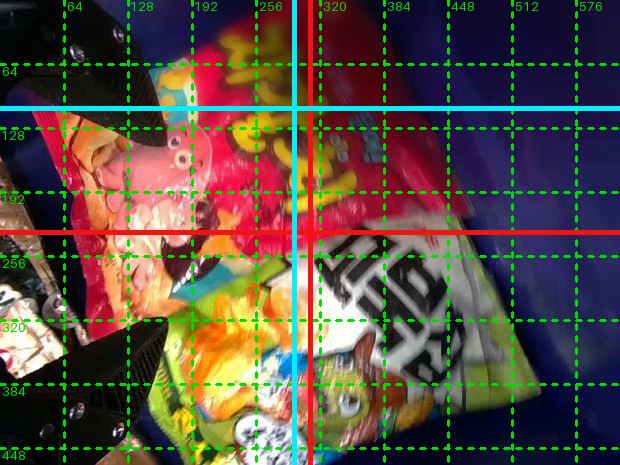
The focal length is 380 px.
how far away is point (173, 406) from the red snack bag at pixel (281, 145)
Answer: about 169 mm
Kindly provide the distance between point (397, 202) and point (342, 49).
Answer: about 97 mm
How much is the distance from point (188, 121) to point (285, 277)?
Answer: about 104 mm
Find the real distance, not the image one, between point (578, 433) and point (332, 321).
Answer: about 142 mm
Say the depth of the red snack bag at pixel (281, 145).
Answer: about 206 mm
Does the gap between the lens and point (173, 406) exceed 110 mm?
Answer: yes
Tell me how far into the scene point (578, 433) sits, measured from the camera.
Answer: about 200 mm
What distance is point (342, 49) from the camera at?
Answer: about 224 mm
